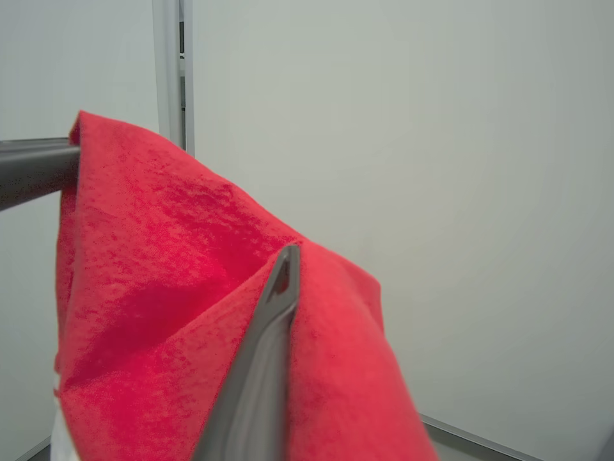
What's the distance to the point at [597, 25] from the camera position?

42.4 centimeters, roughly.

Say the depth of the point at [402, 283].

It's 62.7 centimeters away.

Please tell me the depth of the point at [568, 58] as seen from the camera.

Depth: 44.6 centimeters.

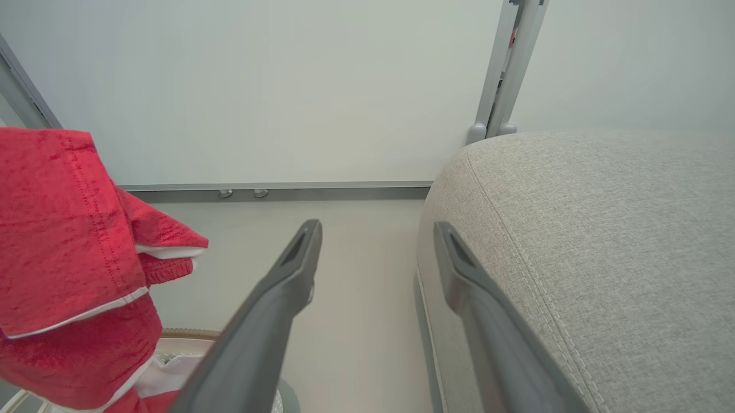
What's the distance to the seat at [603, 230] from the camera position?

22.4 centimeters, roughly.

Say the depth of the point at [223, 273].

It's 61.5 centimeters away.

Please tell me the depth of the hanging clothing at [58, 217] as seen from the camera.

Depth: 16.9 centimeters.

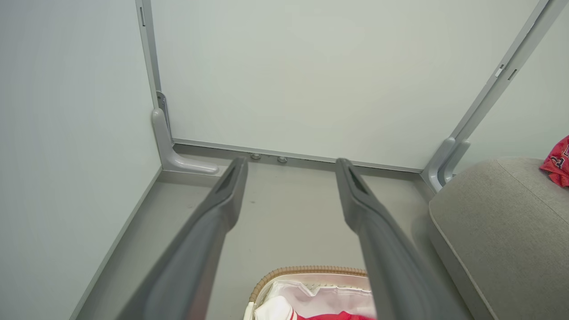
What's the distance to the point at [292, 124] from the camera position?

69.0 centimeters, roughly.

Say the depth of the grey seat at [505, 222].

It's 41.7 centimeters away.

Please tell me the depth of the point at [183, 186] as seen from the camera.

Depth: 67.0 centimeters.

